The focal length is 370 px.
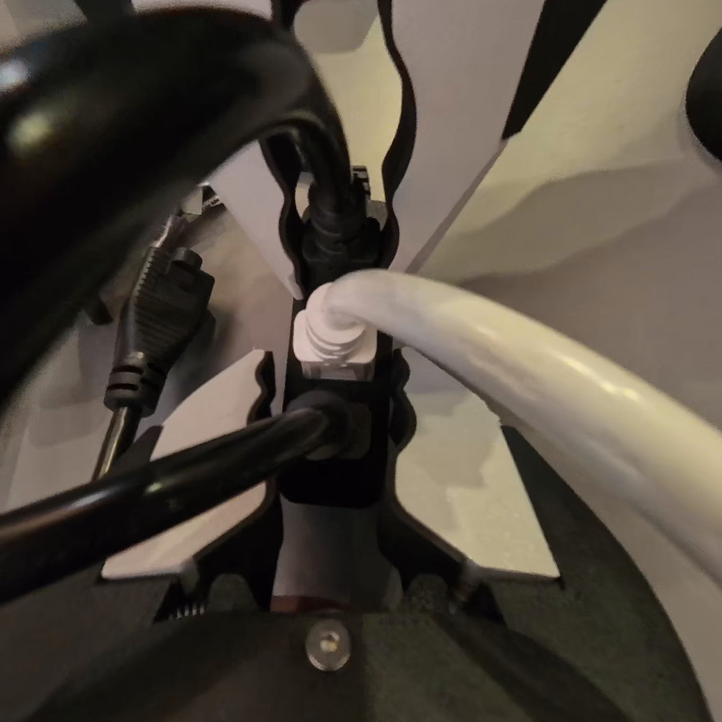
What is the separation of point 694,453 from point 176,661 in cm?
6.0

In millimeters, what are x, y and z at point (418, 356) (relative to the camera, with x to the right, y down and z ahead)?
(17, -1, 119)

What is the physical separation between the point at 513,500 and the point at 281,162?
91 millimetres

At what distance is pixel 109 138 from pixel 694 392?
203 millimetres

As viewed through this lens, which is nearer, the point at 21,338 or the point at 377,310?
the point at 21,338

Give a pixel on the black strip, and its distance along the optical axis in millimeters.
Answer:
(330, 483), 119 millimeters

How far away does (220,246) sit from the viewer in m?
0.175

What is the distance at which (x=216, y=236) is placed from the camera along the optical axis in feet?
0.581

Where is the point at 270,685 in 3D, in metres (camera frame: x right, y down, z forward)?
(-0.011, 0.039, 0.042)

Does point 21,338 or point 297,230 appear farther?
point 297,230

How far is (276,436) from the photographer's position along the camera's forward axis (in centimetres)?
6.2

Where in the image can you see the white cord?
(562,396)

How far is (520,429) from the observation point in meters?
0.155

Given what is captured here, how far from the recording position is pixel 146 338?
12.9 cm

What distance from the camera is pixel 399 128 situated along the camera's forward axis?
0.305ft

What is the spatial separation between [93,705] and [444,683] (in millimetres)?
42

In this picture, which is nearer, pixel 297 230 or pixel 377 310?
pixel 377 310

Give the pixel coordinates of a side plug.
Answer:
[334,425]

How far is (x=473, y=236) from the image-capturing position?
0.587 ft

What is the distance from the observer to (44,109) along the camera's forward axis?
0.076 feet

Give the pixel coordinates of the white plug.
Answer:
(332,343)
